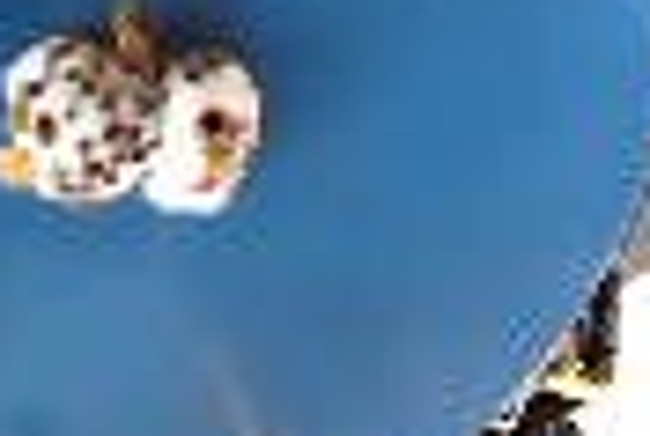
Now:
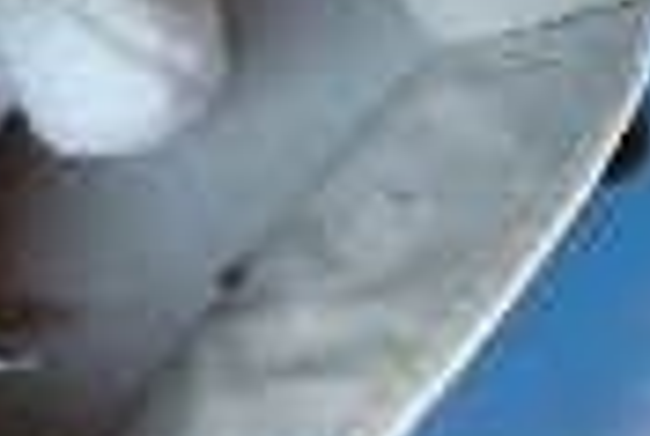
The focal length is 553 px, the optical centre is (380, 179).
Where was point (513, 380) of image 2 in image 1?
hidden
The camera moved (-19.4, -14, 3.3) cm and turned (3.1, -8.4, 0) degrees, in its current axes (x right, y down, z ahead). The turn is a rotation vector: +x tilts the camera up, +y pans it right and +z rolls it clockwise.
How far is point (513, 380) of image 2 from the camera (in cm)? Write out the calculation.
In image 1: hidden, so can't triangulate
Estimated depth ≈ 33.5 cm
